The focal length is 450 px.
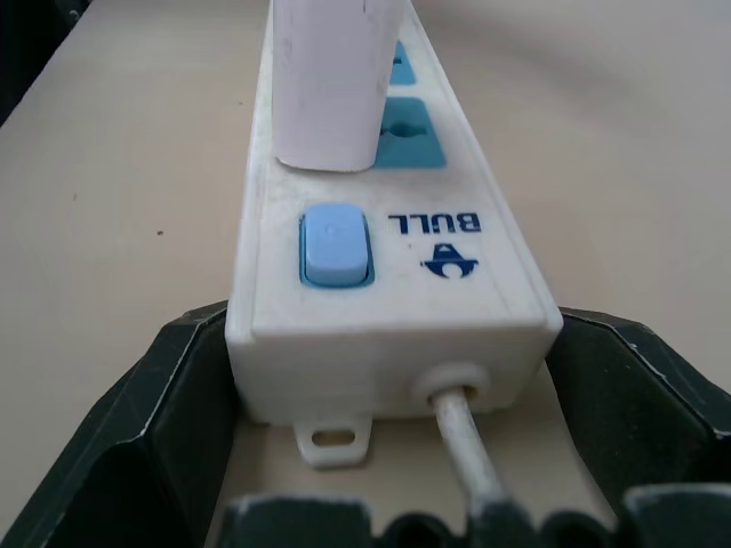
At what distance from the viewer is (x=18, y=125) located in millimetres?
152

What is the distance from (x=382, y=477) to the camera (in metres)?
0.09

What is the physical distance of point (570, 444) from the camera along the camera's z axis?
0.09 meters

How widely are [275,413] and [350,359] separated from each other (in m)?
0.02

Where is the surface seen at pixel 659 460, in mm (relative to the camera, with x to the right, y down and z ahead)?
(43, 27, 64)

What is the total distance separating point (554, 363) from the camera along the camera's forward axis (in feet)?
0.30

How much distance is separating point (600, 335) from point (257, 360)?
0.06m

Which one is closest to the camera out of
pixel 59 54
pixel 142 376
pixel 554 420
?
pixel 142 376

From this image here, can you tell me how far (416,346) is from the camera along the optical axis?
0.07 metres

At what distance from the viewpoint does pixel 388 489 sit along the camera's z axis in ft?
0.28

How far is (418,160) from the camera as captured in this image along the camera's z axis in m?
0.10

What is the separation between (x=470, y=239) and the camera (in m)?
0.08

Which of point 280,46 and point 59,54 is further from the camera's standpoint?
point 59,54

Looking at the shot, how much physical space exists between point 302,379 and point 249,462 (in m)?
0.02

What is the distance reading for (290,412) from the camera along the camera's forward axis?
82 millimetres

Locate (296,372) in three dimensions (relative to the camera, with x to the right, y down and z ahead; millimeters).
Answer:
(-10, 16, 74)

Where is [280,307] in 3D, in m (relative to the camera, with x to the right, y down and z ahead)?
(-0.012, 0.006, 0.071)

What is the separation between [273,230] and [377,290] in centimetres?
2.3

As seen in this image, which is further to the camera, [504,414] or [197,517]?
[504,414]

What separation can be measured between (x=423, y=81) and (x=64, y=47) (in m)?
0.17

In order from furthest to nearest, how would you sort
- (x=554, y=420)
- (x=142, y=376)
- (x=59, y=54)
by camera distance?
(x=59, y=54)
(x=554, y=420)
(x=142, y=376)

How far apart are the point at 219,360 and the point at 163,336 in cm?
1.1
